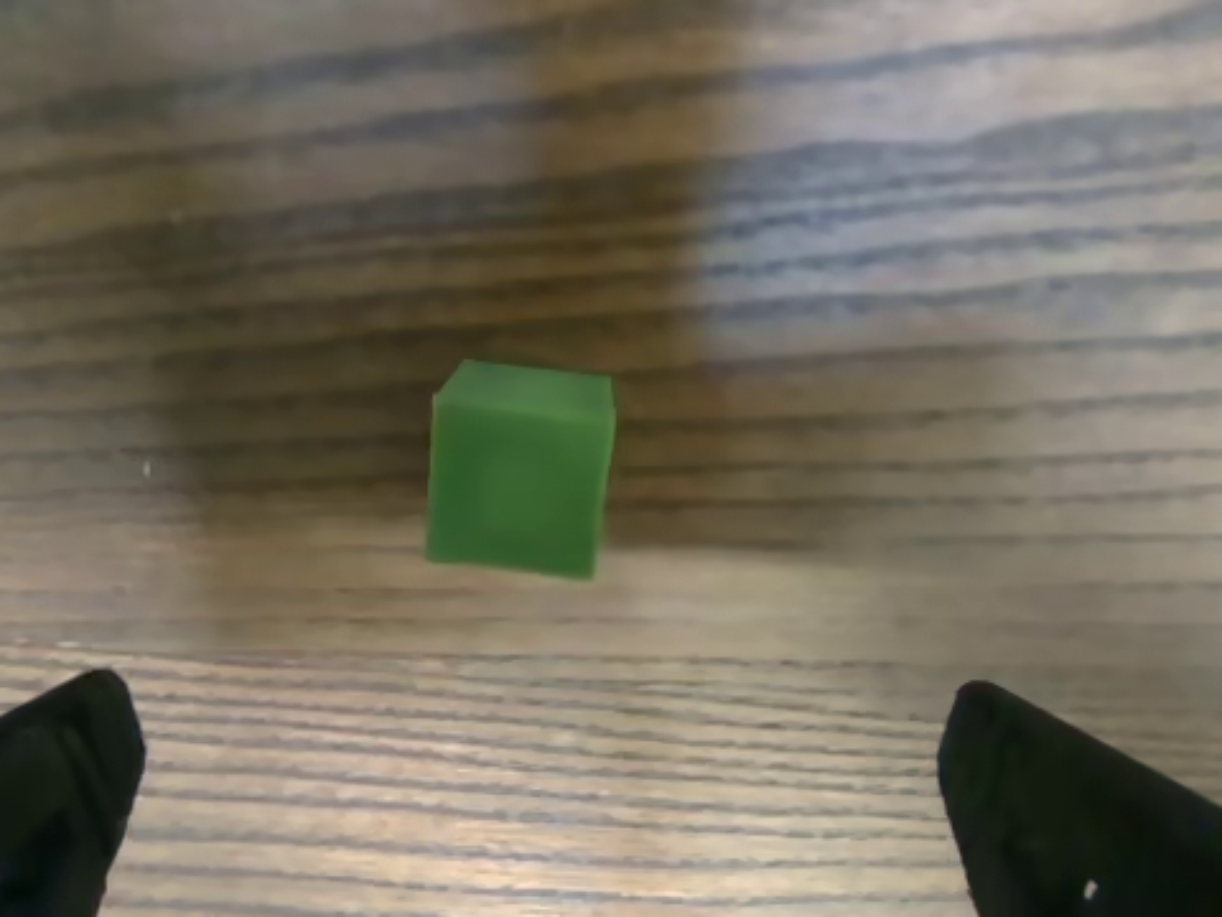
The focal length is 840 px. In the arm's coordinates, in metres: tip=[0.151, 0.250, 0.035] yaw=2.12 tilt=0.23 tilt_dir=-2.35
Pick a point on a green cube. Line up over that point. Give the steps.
Green cube: pixel (520, 469)
Spot straight below the gripper: (559, 550)
Error right in the picture ≈ -0.005 m
Error up in the picture ≈ 0.023 m
Picture right, in the arm's axes = (cos(yaw), sin(yaw)) = (cos(2.12), sin(2.12)) = (-0.522, 0.853)
Picture up, in the arm's axes = (-sin(yaw), cos(yaw)) = (-0.853, -0.522)
Move = error right × picture right + error up × picture up = -0.005 × (-0.522, 0.853) + 0.023 × (-0.853, -0.522) = (-0.017, -0.016) m
Target = tip + move = (0.151, 0.250) + (-0.017, -0.016) = (0.134, 0.234) m
Length of the move = √((-0.017)² + (-0.016)²) = 0.023 m
Lined up to begin with (within 0.02 m)? 0.023 ≥ 0.02, so no
